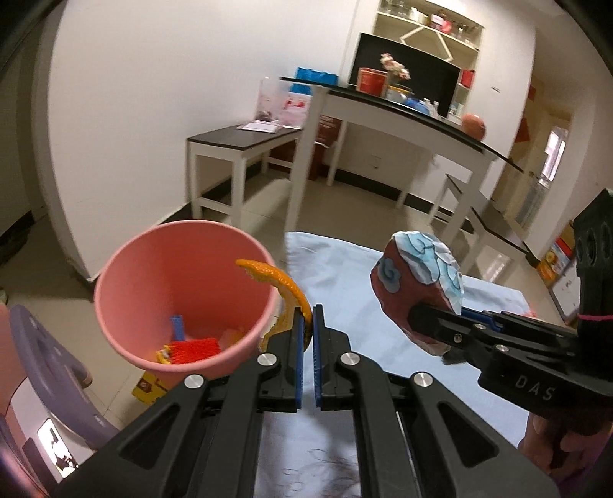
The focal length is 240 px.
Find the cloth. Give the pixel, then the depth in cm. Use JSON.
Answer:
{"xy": [345, 276], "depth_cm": 33.2}

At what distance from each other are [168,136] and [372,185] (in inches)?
61.79

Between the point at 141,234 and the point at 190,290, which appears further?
the point at 190,290

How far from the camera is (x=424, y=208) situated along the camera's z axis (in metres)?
1.831

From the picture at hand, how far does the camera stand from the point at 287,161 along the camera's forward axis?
1750 mm

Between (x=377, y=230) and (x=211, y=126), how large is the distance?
1148mm

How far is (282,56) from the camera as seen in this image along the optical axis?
49.35 inches

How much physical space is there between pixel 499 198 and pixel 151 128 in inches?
146.95

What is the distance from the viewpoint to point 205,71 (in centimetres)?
74.0

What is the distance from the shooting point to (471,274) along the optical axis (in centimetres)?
131.6

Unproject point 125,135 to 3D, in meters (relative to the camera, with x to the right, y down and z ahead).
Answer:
(-0.613, -0.392, 0.540)

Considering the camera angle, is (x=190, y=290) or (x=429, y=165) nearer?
(x=190, y=290)

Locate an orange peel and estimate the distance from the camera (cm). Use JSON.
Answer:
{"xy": [286, 291], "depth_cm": 11.6}

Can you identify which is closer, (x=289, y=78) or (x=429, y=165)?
(x=289, y=78)

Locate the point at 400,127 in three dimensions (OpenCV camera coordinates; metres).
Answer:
(0.287, -0.386, 0.616)

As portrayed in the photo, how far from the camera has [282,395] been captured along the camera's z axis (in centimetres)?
6.6

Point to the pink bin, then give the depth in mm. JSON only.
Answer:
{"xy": [184, 299], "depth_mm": 360}

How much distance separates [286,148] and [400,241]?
1.763 metres

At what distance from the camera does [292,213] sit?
0.888 meters

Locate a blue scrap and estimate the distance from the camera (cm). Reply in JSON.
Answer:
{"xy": [177, 326], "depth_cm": 34.9}

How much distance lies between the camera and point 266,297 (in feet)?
0.889
